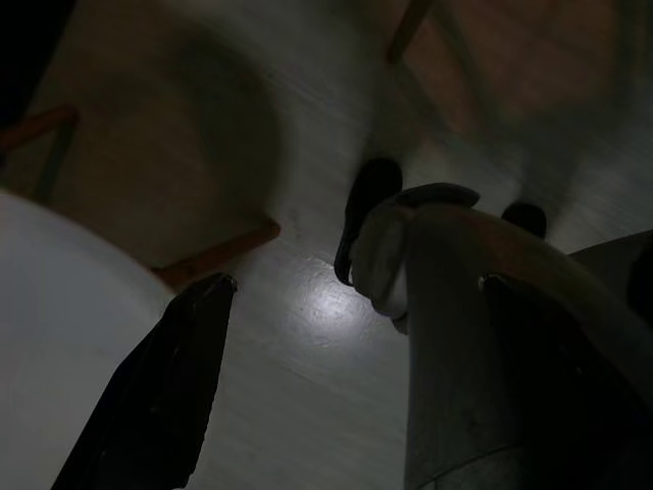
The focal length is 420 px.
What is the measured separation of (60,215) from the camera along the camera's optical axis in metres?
0.21

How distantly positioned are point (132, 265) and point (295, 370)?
1.536ft

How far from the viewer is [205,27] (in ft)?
1.94

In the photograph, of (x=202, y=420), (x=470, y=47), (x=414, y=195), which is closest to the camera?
(x=202, y=420)

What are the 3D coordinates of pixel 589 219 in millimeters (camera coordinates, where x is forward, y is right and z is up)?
(605, 379, 35)

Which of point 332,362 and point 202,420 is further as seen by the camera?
point 332,362

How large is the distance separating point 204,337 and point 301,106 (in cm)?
53.7

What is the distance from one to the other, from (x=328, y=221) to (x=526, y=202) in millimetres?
288

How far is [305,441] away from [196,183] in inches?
17.85

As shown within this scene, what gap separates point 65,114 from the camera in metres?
0.62

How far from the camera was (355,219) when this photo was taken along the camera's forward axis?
0.58 meters

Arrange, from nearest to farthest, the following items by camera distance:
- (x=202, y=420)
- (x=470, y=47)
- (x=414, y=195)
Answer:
(x=202, y=420)
(x=414, y=195)
(x=470, y=47)

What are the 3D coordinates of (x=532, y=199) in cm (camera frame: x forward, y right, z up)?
(59.6, 29.0, 6.4)

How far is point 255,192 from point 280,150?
74 millimetres

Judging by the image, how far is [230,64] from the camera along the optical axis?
593 millimetres

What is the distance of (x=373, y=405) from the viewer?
2.196 feet

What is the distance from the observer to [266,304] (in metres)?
0.65

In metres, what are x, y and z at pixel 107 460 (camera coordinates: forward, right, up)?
(0.064, -0.034, -0.034)

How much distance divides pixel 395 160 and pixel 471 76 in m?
0.15

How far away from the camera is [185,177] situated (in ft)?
2.12

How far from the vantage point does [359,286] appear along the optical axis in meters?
0.31

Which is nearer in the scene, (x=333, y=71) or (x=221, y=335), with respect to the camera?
(x=221, y=335)
